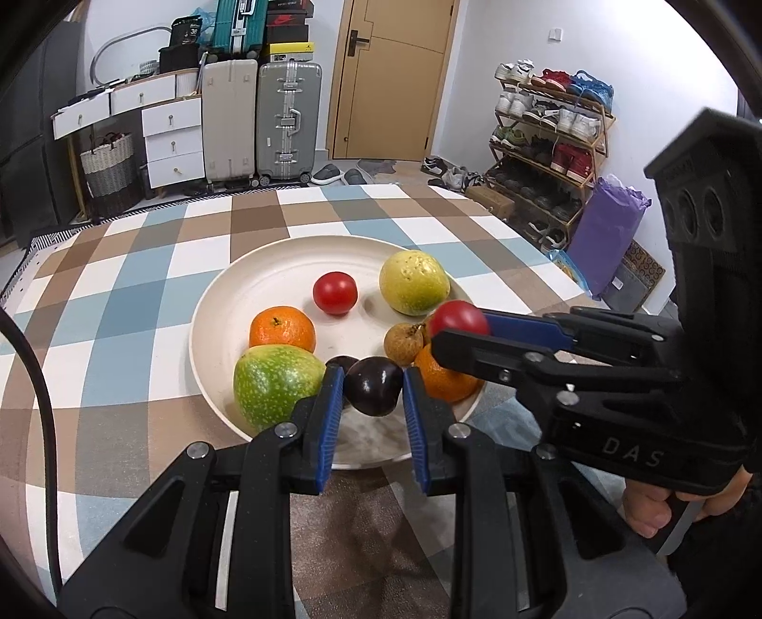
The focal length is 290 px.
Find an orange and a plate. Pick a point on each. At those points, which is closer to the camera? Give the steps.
Orange: at (276, 325), depth ~ 16.0 cm
Plate: at (279, 274), depth ~ 23.7 cm
Comparison: 16.0 < 23.7
Closer: orange
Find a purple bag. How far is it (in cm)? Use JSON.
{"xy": [612, 215], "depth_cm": 96.6}
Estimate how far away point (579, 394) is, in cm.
6.9
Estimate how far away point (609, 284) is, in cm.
116.2
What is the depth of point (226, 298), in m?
0.198
